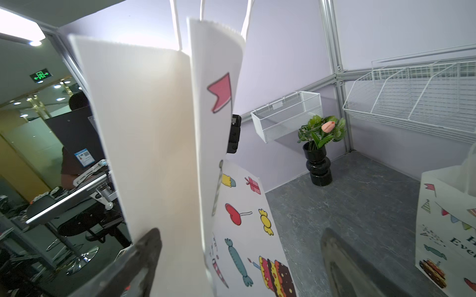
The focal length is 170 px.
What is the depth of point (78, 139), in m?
0.733
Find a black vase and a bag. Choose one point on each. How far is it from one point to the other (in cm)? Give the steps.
Black vase: at (318, 164), depth ≈ 73.0 cm
Bag: at (435, 225), depth ≈ 33.1 cm
Gap in the image plane ≈ 8.2 cm
Depth gap = 73.0 - 33.1 = 39.9 cm
Total distance = √(gap in the image plane² + depth gap²) = √(8.2² + 39.9²) = 40.7 cm
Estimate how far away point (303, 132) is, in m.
0.684
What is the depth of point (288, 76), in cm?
77.1
